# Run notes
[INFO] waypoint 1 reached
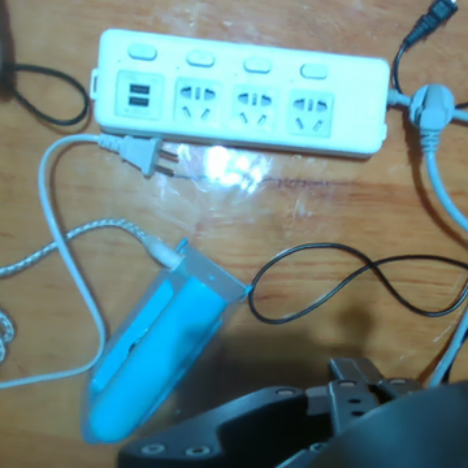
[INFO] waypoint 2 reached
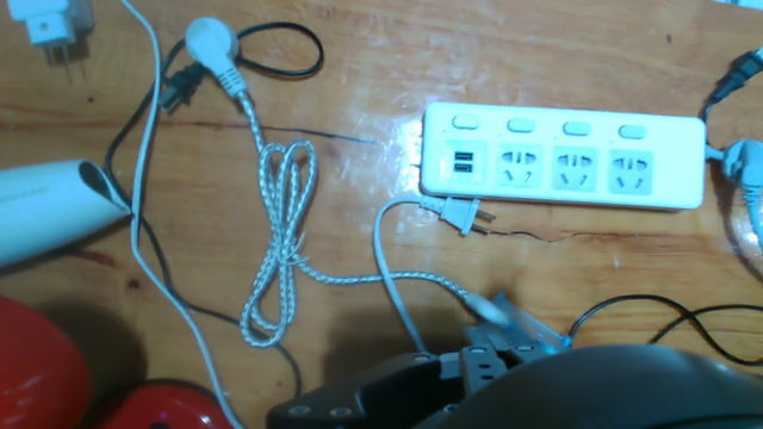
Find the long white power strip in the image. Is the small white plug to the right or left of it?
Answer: Left.
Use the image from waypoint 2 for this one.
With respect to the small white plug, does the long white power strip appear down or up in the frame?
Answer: Down.
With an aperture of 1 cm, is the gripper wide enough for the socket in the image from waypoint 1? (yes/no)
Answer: No.
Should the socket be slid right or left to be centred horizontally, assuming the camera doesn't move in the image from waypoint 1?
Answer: Left.
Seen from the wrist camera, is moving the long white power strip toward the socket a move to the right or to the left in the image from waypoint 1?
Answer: Right.
